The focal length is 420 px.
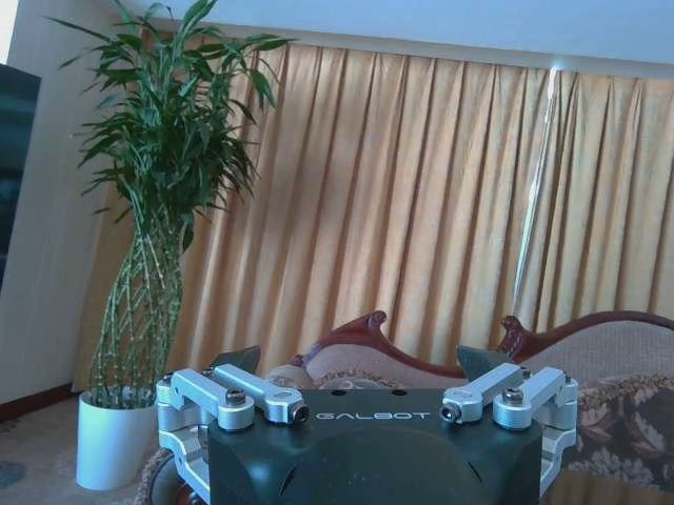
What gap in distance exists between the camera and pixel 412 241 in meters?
2.348

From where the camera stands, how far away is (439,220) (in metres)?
2.323

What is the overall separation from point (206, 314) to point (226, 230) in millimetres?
507

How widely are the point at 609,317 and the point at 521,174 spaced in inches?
36.43

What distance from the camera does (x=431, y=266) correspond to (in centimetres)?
231.2

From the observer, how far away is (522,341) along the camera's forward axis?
1.763m

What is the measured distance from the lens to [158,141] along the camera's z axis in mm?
1686

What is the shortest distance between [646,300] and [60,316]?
326.7cm

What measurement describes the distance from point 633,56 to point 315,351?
6.734 ft

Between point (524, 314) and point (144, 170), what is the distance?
1.998m

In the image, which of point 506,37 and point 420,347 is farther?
point 420,347

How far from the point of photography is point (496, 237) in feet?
7.437

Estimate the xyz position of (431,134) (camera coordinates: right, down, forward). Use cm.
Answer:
(52.9, -70.8, 237.2)

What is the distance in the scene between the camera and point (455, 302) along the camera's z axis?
2297mm

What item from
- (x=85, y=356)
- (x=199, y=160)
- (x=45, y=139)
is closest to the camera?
(x=199, y=160)

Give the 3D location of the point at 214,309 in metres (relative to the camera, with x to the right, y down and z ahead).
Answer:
(-0.739, 0.311, 2.457)

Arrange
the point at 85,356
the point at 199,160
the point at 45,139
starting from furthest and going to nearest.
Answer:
the point at 85,356 → the point at 45,139 → the point at 199,160

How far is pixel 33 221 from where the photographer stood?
2.114 meters

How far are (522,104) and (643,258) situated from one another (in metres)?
1.063

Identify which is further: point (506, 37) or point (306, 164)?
point (306, 164)

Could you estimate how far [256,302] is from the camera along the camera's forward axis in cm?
244.5

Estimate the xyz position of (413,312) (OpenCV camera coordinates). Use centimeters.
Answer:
(41.4, 30.9, 231.0)

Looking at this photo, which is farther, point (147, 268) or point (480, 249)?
point (480, 249)
